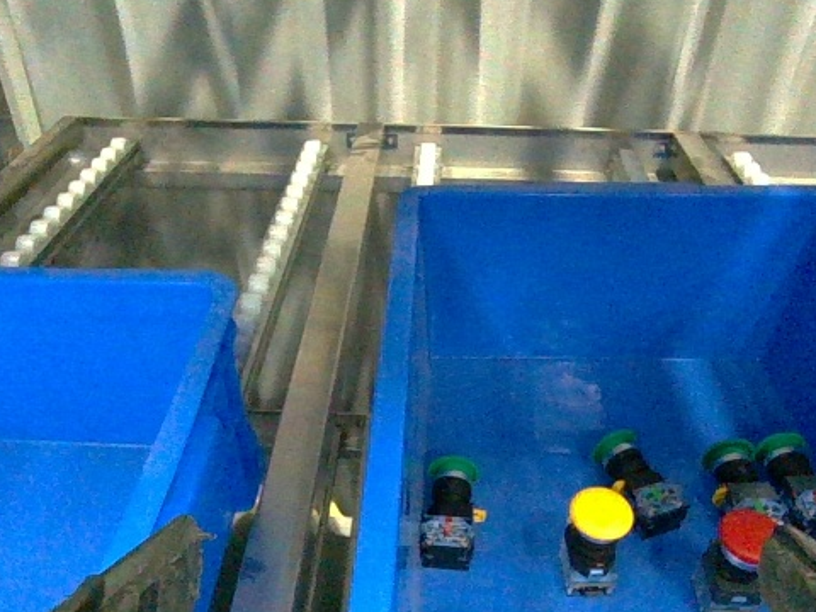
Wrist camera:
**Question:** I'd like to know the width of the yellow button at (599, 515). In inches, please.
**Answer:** 1.5 in

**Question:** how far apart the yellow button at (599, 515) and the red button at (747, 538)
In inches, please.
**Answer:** 3.4 in

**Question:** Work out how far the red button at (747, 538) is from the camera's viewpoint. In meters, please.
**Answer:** 0.397 m

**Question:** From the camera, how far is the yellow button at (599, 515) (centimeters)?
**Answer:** 41.5 cm

